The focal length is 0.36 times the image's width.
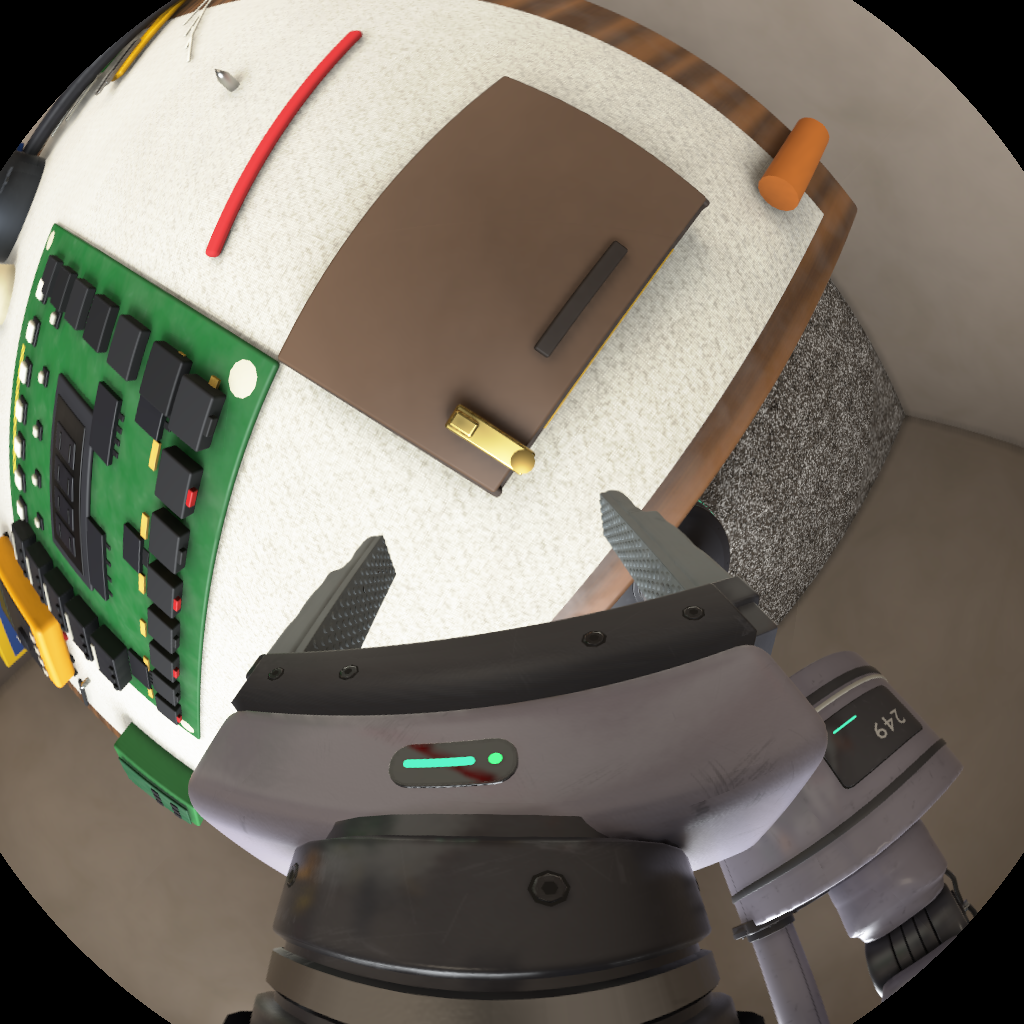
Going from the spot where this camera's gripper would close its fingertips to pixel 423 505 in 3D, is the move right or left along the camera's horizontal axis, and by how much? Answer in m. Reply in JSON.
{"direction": "left", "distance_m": 0.066}

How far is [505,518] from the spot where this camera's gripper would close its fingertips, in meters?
0.131

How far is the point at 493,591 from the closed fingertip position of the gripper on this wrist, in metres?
0.166

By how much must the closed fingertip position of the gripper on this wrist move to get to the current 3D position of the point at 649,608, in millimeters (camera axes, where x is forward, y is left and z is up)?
(-115, -37, -8)

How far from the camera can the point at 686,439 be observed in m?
0.299

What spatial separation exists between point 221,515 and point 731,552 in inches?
55.77

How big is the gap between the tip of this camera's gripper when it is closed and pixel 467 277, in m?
0.167

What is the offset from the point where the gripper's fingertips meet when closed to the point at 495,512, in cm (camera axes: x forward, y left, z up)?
(12.9, 0.5, 1.2)

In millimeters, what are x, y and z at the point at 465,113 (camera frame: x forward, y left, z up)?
(157, 34, 293)

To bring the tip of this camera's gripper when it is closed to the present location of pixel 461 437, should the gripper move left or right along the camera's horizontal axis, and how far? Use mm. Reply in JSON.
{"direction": "left", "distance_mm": 23}

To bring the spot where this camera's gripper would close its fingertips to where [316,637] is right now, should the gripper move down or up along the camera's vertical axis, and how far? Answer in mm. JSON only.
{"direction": "down", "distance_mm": 28}

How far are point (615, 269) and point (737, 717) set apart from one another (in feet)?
0.853

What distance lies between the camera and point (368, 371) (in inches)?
8.82

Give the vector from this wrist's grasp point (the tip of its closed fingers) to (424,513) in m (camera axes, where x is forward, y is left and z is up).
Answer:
(0.127, 0.066, 0.011)

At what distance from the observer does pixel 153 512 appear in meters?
0.269

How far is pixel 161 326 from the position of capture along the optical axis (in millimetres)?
225

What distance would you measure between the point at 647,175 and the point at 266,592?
1.705 ft

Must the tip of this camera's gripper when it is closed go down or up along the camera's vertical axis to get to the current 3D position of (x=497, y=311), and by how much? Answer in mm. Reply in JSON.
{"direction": "up", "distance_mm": 142}

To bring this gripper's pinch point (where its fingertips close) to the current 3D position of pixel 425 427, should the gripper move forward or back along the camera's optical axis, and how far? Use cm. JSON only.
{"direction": "forward", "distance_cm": 5.4}

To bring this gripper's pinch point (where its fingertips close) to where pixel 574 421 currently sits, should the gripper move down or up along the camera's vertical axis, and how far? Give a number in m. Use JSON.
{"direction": "up", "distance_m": 0.085}
